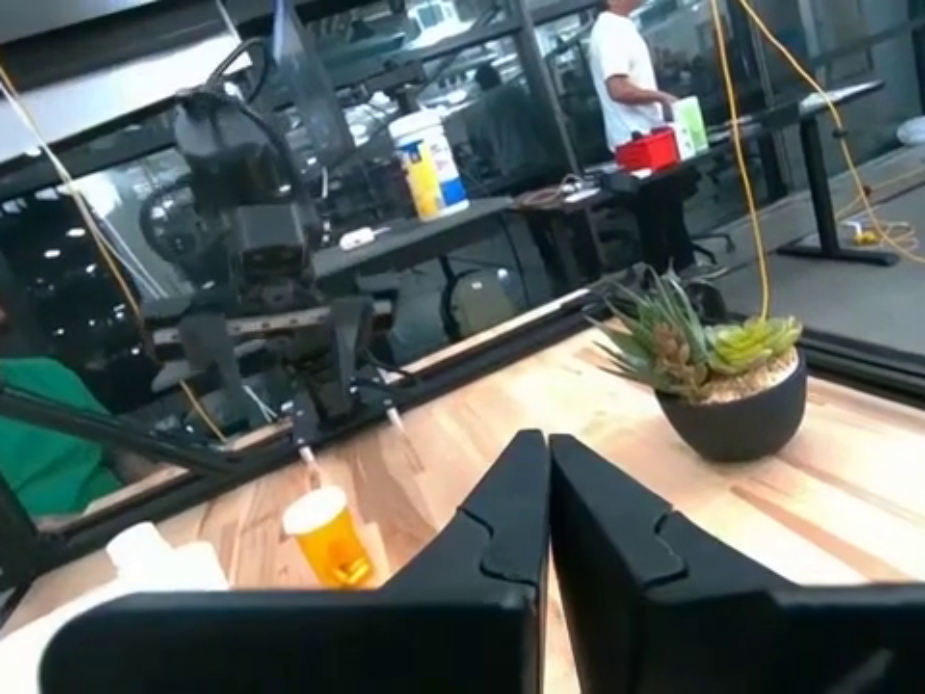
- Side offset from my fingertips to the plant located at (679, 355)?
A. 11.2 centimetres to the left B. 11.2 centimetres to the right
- B
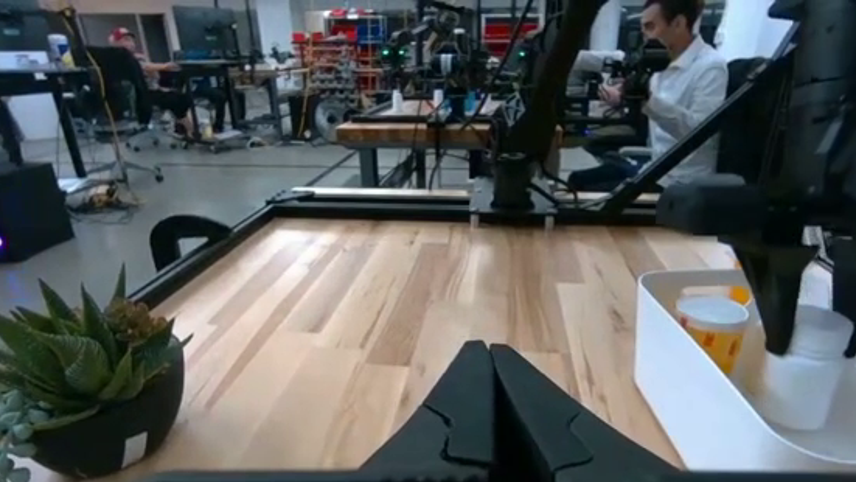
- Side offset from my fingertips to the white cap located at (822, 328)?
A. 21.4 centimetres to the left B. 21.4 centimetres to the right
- B
